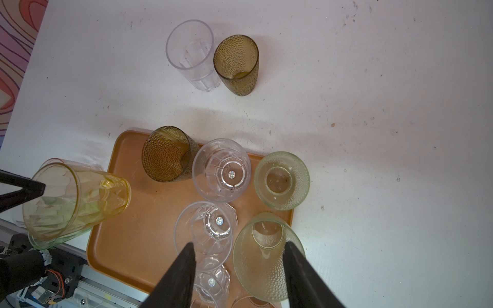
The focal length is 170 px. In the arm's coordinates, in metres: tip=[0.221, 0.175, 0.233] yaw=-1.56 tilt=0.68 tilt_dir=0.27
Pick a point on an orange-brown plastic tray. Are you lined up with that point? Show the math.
Orange-brown plastic tray: pixel (131, 246)
Spot straight below the gripper: (259, 207)
Error right in the image ≈ -0.254 m
Error up in the image ≈ -0.073 m
Image right, in the arm's axes = (cos(yaw), sin(yaw)) = (cos(-1.56), sin(-1.56)) = (0.011, -1.000)
Image up, in the arm's axes = (-sin(yaw), cos(yaw)) = (1.000, 0.011)
Move = error right * image right + error up * image up = -0.254 * (0.011, -1.000) + (-0.073) * (1.000, 0.011) = (-0.076, 0.253) m
New position = tip + move = (0.221, 0.175) + (-0.076, 0.253) = (0.145, 0.428) m
Distance to move = sqrt((-0.076)^2 + 0.253^2) = 0.264 m
Lined up (within 0.02 m)? 0.264 >= 0.02, so no
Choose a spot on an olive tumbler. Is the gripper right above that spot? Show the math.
Olive tumbler: pixel (237, 51)
Spot straight below the gripper: (259, 207)
Error right in the image ≈ -0.027 m
Error up in the image ≈ 0.251 m
Image right, in the arm's axes = (cos(yaw), sin(yaw)) = (cos(-1.56), sin(-1.56)) = (0.011, -1.000)
Image up, in the arm's axes = (-sin(yaw), cos(yaw)) = (1.000, 0.011)
Move = error right * image right + error up * image up = -0.027 * (0.011, -1.000) + 0.251 * (1.000, 0.011) = (0.251, 0.030) m
New position = tip + move = (0.221, 0.175) + (0.251, 0.030) = (0.472, 0.205) m
Distance to move = sqrt(0.251^2 + 0.030^2) = 0.253 m
Lined up (within 0.02 m)? 0.253 >= 0.02, so no
